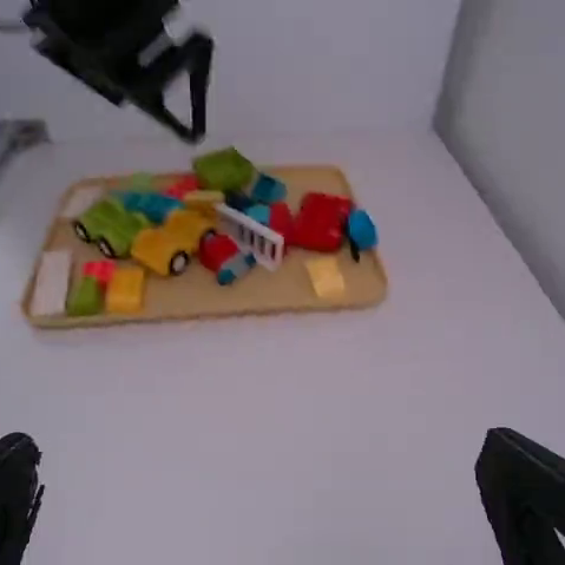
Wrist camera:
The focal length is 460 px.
Measured at the fingertips, my distance to the yellow block at 126,284 is 404 millimetres.
Measured at the fingertips, my distance to the dark wheel at 178,263 is 422 millimetres.
